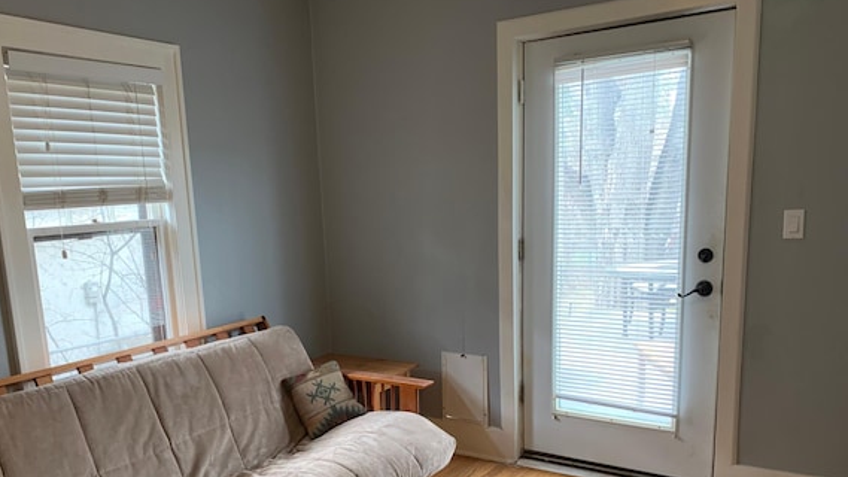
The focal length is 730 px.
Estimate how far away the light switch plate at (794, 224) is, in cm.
274.6
